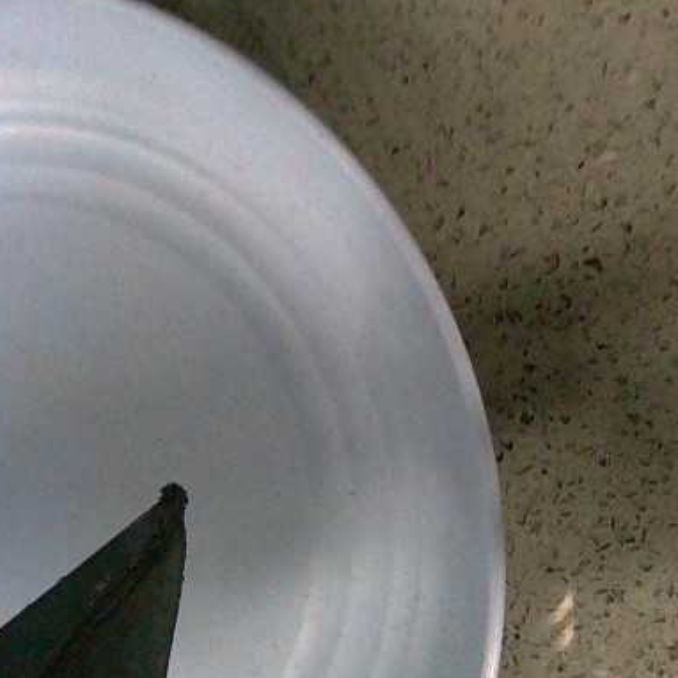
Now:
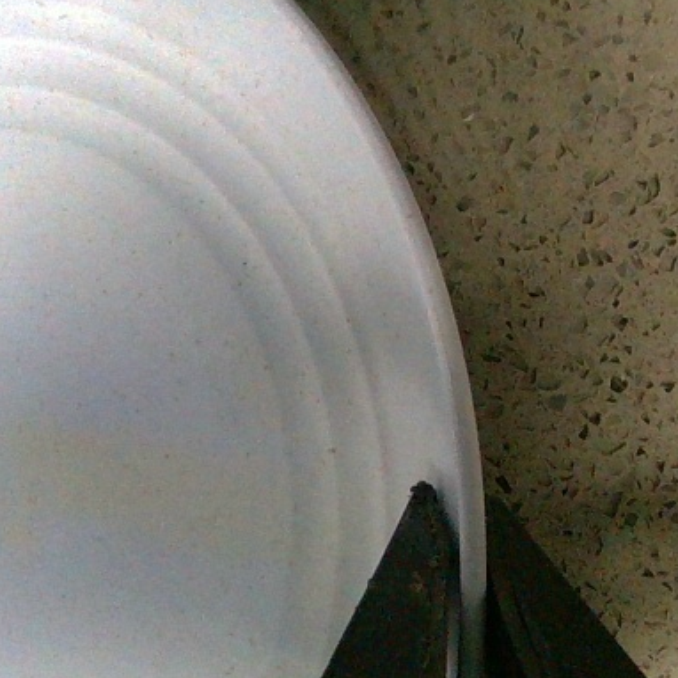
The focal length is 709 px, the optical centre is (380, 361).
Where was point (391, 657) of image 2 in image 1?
on the gripper
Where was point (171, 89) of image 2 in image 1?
[168, 165]
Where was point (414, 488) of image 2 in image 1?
on the gripper
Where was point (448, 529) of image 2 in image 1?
on the gripper
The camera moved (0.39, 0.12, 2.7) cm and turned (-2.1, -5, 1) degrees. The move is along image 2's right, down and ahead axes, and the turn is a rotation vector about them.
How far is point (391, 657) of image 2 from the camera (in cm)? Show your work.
Match in image 1: it moves with the camera, so can't triangulate
Depth by eye ≈ 6.9 cm
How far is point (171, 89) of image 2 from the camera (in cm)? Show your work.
Match in image 1: (168, 165)
Lens distortion: small
Without the rotation = (168, 165) rotated by (2.1, 5, -1) degrees = (228, 145)
Parallax in x = 228 - 171 = 57 px
Pixels from centre = 228 - 380 = -152 px
Depth = (focal length · move right - pixels from centre · move ahead) / parallax = (709 · 0.39 - (-152) · 2.7) / 57 = (276.51 - (-410.4)) / 57 = 686.91 / 57 = 12.1 cm
